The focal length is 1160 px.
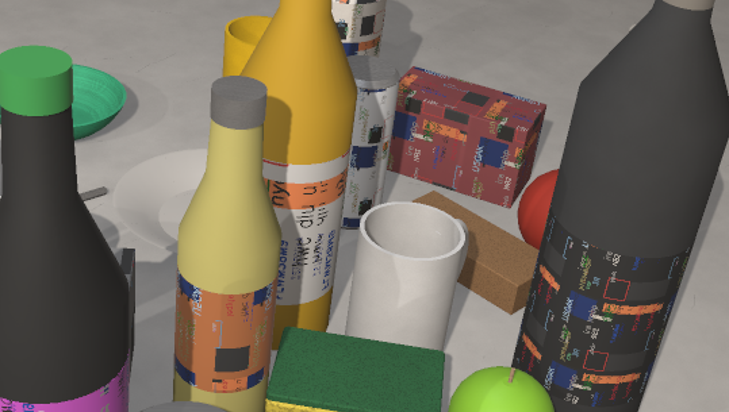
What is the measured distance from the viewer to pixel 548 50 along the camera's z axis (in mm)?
1294

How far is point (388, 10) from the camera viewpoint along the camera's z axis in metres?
1.339

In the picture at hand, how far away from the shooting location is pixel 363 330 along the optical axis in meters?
0.778

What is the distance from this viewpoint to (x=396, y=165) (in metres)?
1.022

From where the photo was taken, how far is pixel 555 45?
130.9 centimetres

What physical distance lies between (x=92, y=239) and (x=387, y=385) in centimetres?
27.8

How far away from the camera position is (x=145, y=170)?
37.25 inches

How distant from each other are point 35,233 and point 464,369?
394 millimetres

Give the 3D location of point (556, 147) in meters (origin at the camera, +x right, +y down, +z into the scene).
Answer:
(0.182, -0.055, 1.102)

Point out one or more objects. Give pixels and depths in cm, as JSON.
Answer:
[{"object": "bottle", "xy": [46, 342], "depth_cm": 49.8}, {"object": "box", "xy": [464, 137], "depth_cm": 98.2}, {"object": "mug", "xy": [406, 284], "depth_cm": 74.5}]

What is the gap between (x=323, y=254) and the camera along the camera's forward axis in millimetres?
772

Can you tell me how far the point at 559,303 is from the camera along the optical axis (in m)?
0.704

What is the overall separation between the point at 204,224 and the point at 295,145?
0.096 meters

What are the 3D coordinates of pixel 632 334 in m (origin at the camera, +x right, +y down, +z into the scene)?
(0.161, 0.078, 0.699)
